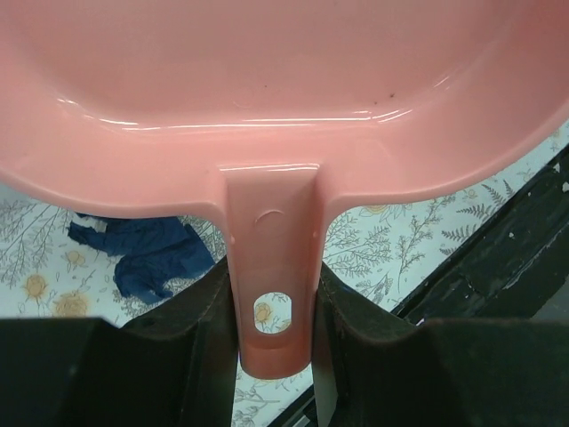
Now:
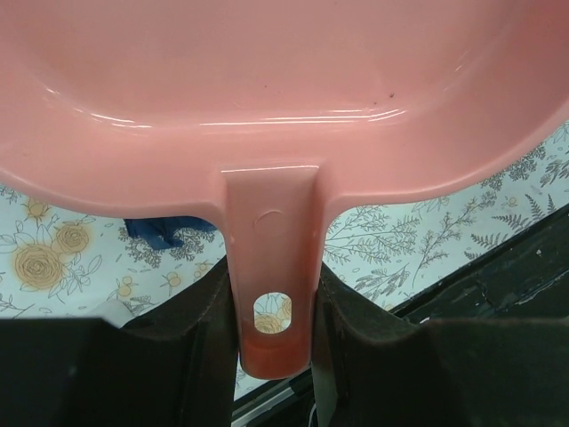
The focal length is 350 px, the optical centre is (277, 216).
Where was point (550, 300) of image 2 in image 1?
[536, 278]
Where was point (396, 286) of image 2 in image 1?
[383, 294]
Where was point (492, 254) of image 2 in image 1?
[469, 246]
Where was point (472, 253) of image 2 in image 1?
[447, 249]
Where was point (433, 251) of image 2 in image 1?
[410, 254]
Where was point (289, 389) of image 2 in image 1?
[304, 417]
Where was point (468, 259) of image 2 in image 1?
[445, 255]
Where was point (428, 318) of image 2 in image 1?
[423, 319]
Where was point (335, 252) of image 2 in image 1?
hidden
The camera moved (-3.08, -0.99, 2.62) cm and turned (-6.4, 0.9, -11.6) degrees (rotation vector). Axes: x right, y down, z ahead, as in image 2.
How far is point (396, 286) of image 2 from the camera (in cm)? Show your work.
Match in image 1: (383, 294)
Lens distortion: small
With the camera's turn undone = (383, 294) rotated by (6.4, -0.9, 11.6) degrees = (361, 272)
Disparity in x = 361 - 396 = -35 px
Pixels from centre = 361 - 277 = 84 px
Depth = (focal length × move right - pixels from centre × move ahead) / disparity = (350 × (-3.08) - 84 × 2.62) / (-35) = (-1078 - 220.08) / (-35) = -1298.08 / (-35) = 37.1 cm
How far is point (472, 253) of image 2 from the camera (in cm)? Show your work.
Match in image 1: (447, 249)
Lens distortion: small
With the camera's turn undone = (447, 249) rotated by (6.4, -0.9, 11.6) degrees = (433, 242)
Disparity in x = 433 - 472 = -39 px
Pixels from centre = 433 - 277 = 156 px
Depth = (focal length × move right - pixels from centre × move ahead) / disparity = (350 × (-3.08) - 156 × 2.62) / (-39) = (-1078 - 408.72) / (-39) = -1486.72 / (-39) = 38.1 cm
